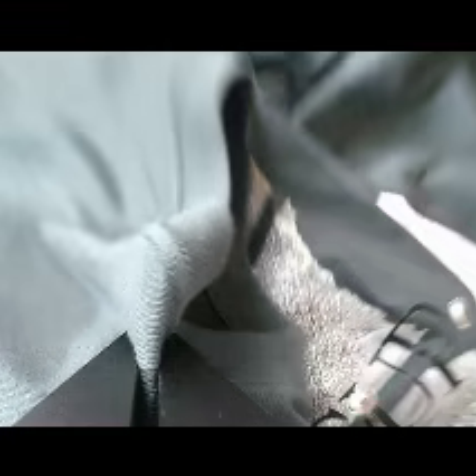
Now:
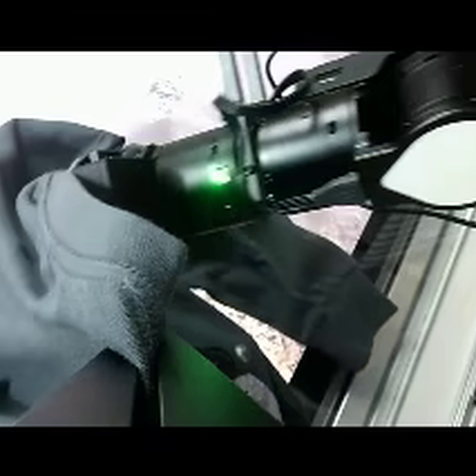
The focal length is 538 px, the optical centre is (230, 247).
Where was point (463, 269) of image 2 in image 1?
out of view
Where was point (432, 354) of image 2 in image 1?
out of view
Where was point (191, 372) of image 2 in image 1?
on the gripper
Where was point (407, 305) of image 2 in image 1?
out of view
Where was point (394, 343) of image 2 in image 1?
out of view
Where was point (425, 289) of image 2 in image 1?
out of view
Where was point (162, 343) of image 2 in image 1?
on the gripper
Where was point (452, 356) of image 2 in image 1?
out of view
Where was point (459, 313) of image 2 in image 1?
out of view
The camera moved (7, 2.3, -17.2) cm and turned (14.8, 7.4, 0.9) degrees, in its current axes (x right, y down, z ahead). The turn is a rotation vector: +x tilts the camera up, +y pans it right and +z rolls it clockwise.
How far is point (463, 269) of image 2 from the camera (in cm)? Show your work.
Match in image 1: out of view, so can't triangulate
Estimated depth ≈ 54.1 cm
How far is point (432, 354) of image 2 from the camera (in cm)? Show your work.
Match in image 1: out of view, so can't triangulate
Estimated depth ≈ 50.7 cm
